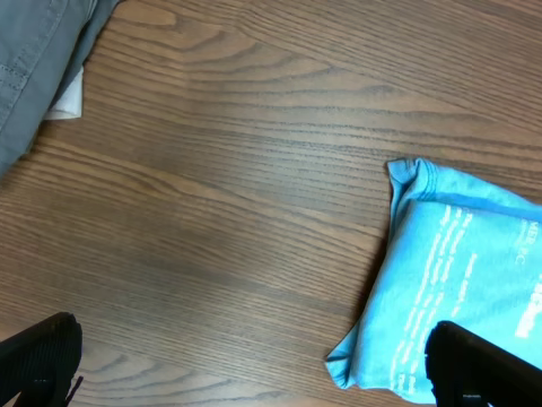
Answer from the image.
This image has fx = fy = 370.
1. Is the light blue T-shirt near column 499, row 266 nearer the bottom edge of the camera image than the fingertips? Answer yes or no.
No.
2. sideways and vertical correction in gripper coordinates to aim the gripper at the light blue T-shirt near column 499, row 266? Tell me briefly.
Go 198 millimetres right and 103 millimetres down.
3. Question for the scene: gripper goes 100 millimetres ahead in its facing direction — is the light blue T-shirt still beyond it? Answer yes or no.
Yes
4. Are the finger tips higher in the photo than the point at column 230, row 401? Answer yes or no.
Yes.
